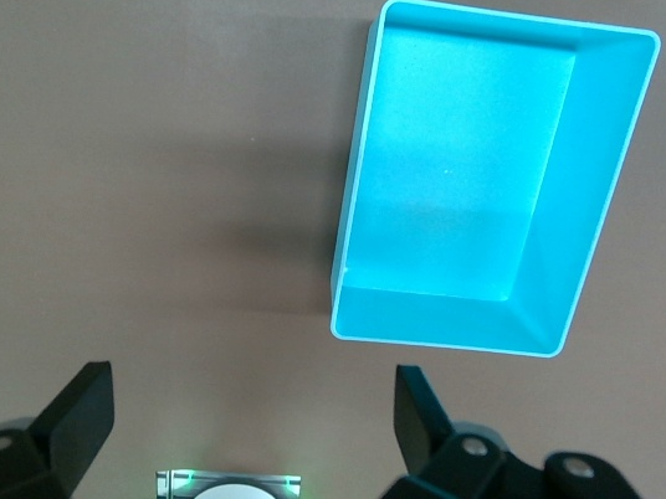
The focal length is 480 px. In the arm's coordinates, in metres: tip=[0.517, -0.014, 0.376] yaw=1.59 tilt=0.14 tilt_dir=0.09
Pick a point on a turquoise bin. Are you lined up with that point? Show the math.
Turquoise bin: at (603, 178)
Where the gripper would land: (273, 168)
Gap right in the image ~ 0.307 m
Gap up in the image ~ 0.006 m, ignoring height (the point only appears below the landing spot because of the viewpoint)
Image right, in the arm's axes = (cos(yaw), sin(yaw)) = (cos(1.59), sin(1.59)) = (-0.019, 1.000)
Image up, in the arm's axes = (-sin(yaw), cos(yaw)) = (-1.000, -0.019)
Move = gap right * image right + gap up * image up = 0.307 * (-0.019, 1.000) + 0.006 * (-1.000, -0.019) = (-0.012, 0.307) m
New position = tip + move = (0.517, -0.014) + (-0.012, 0.307) = (0.505, 0.293) m
Distance to move = sqrt((-0.012)**2 + 0.307**2) = 0.307 m
Lined up (within 0.02 m)? 0.307 >= 0.02, so no
